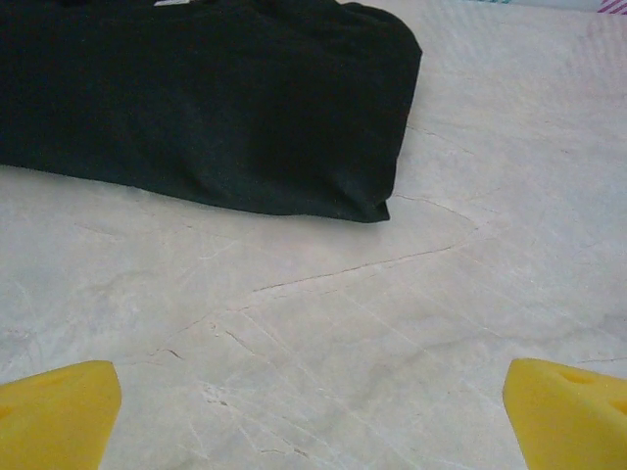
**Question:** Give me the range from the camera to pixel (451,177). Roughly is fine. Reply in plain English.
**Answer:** Depth: 22 cm.

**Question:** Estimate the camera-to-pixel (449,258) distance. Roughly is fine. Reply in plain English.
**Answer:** The depth is 18 cm.

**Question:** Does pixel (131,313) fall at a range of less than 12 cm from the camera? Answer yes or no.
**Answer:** No

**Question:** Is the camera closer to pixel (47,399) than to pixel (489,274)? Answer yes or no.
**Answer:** Yes

